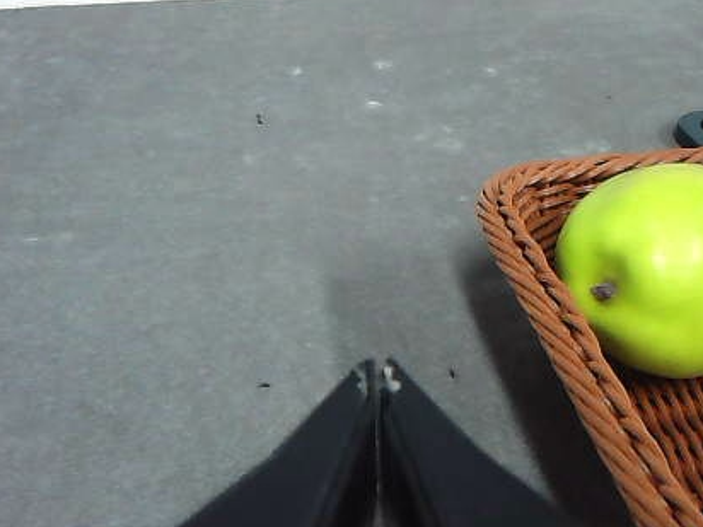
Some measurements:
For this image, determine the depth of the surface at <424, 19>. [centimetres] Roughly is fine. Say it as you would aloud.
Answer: Sixty-five centimetres
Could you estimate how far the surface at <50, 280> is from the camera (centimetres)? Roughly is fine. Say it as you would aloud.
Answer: Thirty-six centimetres
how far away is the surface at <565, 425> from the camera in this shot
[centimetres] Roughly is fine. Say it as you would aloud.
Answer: Twenty-eight centimetres
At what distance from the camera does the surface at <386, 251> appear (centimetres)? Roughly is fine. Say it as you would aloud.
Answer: Thirty-seven centimetres
